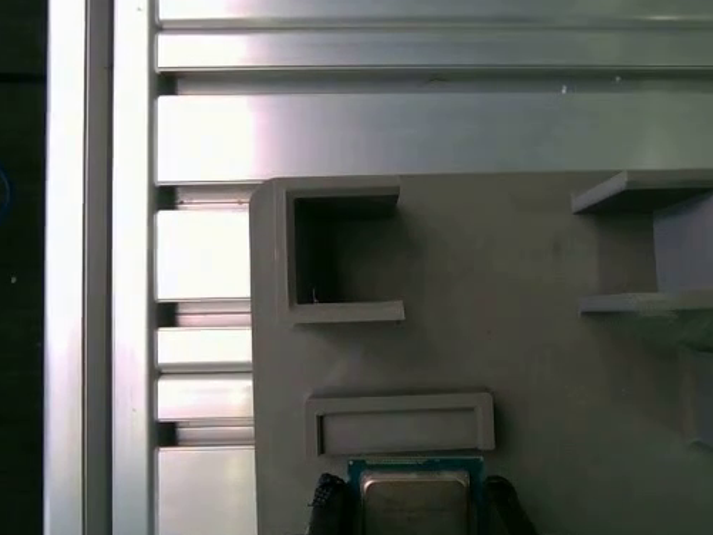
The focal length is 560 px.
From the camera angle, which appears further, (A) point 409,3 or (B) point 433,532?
(A) point 409,3

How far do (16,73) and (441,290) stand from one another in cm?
117.8

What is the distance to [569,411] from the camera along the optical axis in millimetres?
181

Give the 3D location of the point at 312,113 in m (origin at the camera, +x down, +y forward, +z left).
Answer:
(-0.053, 0.196, 0.015)

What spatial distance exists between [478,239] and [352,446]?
0.078 m

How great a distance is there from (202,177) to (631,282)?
0.149 metres

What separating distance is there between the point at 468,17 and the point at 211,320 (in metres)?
0.139

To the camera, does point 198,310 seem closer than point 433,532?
No

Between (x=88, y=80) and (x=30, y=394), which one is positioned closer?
(x=88, y=80)

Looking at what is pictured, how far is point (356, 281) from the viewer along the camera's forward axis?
185 millimetres

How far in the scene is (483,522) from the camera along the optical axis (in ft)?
0.462

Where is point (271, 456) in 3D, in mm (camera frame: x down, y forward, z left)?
(61, 181, 27)

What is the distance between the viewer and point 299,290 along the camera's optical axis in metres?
0.151

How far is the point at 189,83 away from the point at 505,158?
113 millimetres

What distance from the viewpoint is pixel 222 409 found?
0.190 meters

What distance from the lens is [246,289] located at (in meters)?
0.192

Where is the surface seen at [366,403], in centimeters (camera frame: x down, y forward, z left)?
(4.2, 17.2, -0.3)

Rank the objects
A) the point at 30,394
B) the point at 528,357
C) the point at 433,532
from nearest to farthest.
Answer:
the point at 433,532 < the point at 528,357 < the point at 30,394

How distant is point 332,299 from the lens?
0.184 m

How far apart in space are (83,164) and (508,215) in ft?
0.477

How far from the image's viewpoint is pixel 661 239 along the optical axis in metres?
0.180

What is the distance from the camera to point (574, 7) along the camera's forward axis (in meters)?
0.198

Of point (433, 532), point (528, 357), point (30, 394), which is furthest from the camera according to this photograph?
point (30, 394)
